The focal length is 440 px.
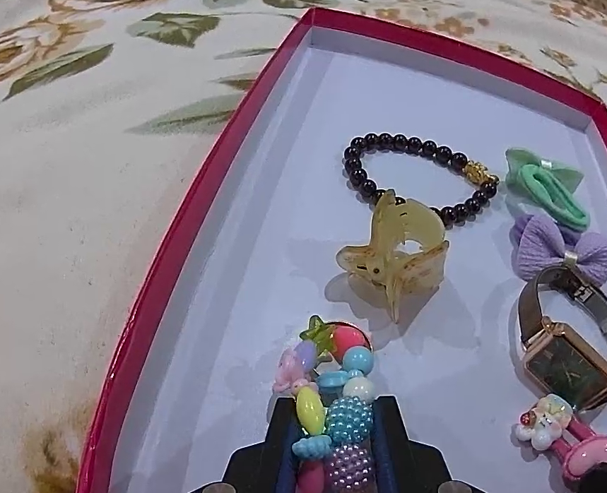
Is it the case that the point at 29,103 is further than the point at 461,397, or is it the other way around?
the point at 29,103

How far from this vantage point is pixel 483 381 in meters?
0.14

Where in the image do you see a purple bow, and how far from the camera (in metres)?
(560, 251), 0.164 metres

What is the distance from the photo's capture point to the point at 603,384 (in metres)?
0.12

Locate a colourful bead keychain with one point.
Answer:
(331, 402)

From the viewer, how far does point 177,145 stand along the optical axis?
205 mm

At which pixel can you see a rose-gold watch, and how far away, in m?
[574, 352], 0.125 m

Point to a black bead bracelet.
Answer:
(418, 169)

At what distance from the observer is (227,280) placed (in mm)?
153

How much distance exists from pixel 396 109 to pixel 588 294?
0.14 meters

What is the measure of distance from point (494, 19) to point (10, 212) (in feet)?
1.41

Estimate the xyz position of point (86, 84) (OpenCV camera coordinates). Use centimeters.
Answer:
(-15.2, -11.7, 26.4)

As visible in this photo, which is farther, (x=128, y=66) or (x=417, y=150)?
(x=128, y=66)

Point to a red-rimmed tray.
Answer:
(158, 282)

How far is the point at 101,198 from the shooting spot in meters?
0.19

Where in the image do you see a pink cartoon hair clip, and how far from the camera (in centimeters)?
[560, 431], 12.0 centimeters

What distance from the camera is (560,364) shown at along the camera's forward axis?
129 millimetres

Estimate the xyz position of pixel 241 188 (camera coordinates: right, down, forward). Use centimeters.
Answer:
(-2.6, -2.4, 17.9)

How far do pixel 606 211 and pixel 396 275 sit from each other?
0.539 ft

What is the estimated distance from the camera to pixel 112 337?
0.15m

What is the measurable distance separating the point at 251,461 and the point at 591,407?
0.12m

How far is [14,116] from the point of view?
0.800 feet

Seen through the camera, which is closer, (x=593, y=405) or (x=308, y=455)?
(x=308, y=455)
